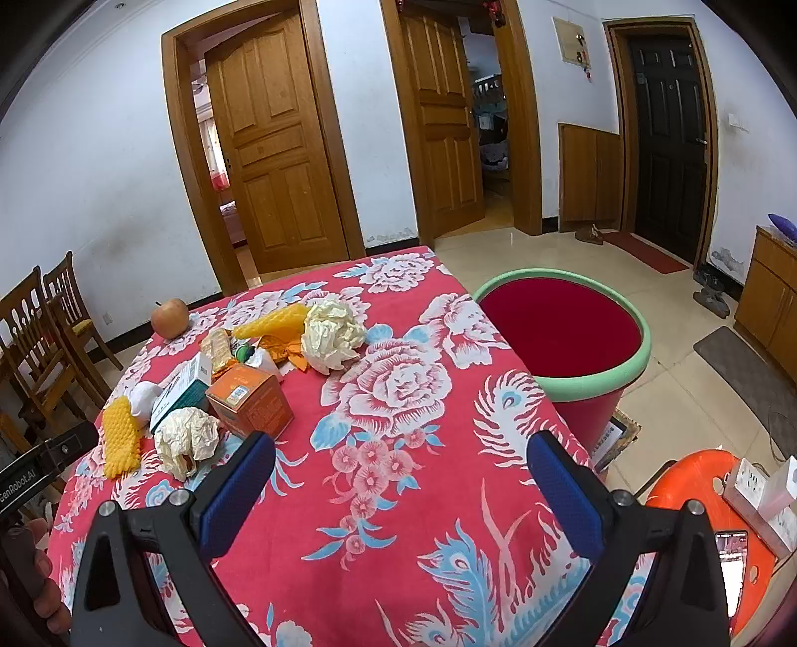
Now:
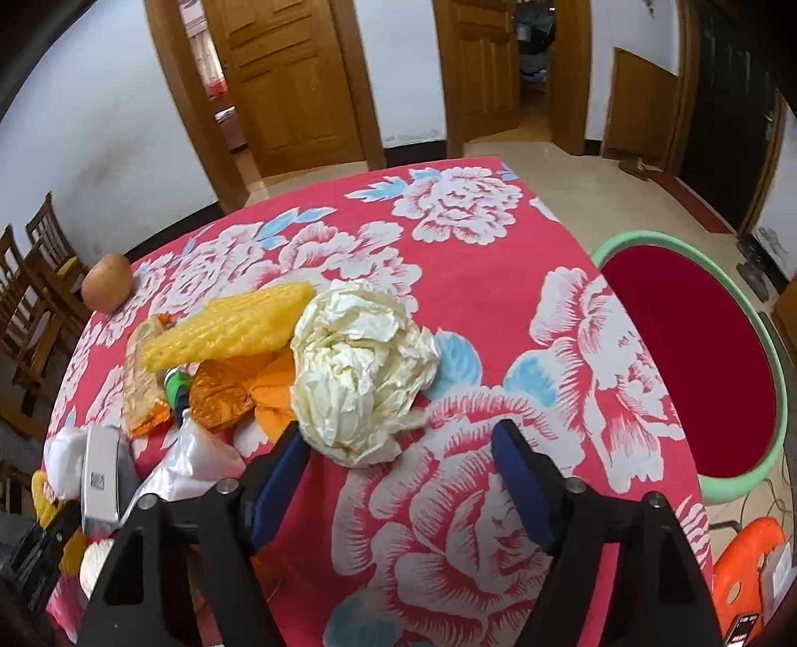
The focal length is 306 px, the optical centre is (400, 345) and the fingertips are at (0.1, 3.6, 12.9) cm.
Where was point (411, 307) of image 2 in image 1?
[364, 318]
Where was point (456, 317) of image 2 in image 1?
[384, 318]
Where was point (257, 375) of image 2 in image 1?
[290, 340]
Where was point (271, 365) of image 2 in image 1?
[298, 337]
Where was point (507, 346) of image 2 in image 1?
[406, 325]
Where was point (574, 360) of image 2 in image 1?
[440, 326]
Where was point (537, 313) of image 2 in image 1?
[424, 313]
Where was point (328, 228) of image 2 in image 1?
[323, 291]
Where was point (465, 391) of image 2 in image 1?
[384, 341]
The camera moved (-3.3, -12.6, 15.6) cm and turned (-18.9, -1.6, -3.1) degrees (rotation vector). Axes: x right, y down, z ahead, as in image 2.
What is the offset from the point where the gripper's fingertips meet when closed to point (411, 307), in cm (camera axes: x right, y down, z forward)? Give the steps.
Same point in image 1: (364, 318)
Lens distortion: small
Corrected for the turn = (364, 318) rotated by (18.9, 1.6, 3.1) degrees = (374, 207)
Parallax in y = 207 - 307 = -100 px
Pixels from centre = 207 - 345 = -138 px
Depth = (focal length * move down - pixels from centre * move ahead) / parallax = (306 * (-12.6) - (-138) * 15.6) / (-100) = (-3855.6 - (-2152.8)) / (-100) = -1702.8 / (-100) = 17.0 cm
Right of the camera = (x - centre x) * depth / focal length = (411 - 400) * 17.0 / 306 = 0.6 cm
Down from the camera = (y - centre y) * depth / focal length = (307 - 345) * 17.0 / 306 = -2.1 cm
From the fingertips = (right, down, depth) - fingertips = (0.6, -2.1, 17.0) - (0.1, 3.6, 12.9) = (0.5, -5.7, 4.1) cm
Between the fingers? no
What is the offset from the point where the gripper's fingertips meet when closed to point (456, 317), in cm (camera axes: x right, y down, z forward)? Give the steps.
Same point in image 1: (384, 318)
Lens distortion: small
Corrected for the turn = (384, 318) rotated by (18.9, 1.6, 3.1) degrees = (396, 209)
Parallax in y = 209 - 317 = -108 px
Pixels from centre = 209 - 345 = -136 px
Depth = (focal length * move down - pixels from centre * move ahead) / parallax = (306 * (-12.6) - (-136) * 15.6) / (-108) = (-3855.6 - (-2121.6)) / (-108) = -1734 / (-108) = 16.1 cm
Right of the camera = (x - centre x) * depth / focal length = (456 - 400) * 16.1 / 306 = 2.9 cm
Down from the camera = (y - centre y) * depth / focal length = (317 - 345) * 16.1 / 306 = -1.5 cm
From the fingertips = (right, down, depth) - fingertips = (2.9, -1.5, 16.1) - (0.1, 3.6, 12.9) = (2.8, -5.1, 3.2) cm
Between the fingers? no
